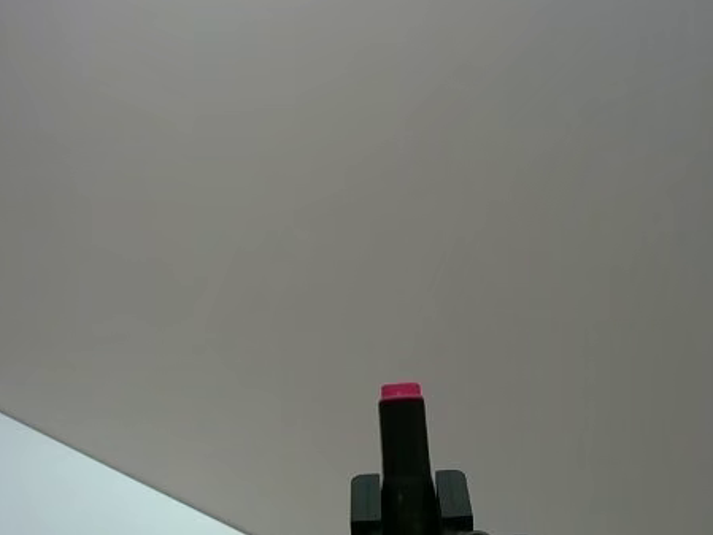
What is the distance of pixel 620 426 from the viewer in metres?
0.352

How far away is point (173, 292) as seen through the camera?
1.816ft

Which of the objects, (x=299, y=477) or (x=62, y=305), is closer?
(x=299, y=477)

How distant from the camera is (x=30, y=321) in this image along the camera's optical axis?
68.4 centimetres

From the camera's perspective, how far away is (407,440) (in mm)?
153

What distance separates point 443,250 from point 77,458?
17.76 inches

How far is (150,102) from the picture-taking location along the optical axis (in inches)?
21.21

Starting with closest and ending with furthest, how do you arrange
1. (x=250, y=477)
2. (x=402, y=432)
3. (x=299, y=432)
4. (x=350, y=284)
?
(x=402, y=432), (x=350, y=284), (x=299, y=432), (x=250, y=477)

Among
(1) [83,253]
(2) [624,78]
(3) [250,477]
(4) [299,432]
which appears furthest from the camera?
(1) [83,253]

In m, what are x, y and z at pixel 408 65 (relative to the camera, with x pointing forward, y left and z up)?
(0.407, -0.034, 0.129)

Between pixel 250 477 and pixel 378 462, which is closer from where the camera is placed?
pixel 378 462

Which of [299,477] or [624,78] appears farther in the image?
[299,477]

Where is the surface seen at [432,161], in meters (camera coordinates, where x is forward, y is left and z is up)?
(0.405, -0.049, 0.068)

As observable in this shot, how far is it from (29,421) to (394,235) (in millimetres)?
523

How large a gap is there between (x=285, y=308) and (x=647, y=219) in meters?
0.270

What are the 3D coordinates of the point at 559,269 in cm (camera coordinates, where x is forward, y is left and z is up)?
(36.4, -12.0, -0.1)

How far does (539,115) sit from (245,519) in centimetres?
41.1

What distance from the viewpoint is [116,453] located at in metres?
0.627

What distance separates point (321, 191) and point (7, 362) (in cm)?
48.4

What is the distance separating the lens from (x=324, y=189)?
45.5 cm

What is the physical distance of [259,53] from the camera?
1.545ft

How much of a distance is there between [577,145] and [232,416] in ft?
1.161

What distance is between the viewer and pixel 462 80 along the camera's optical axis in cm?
38.8
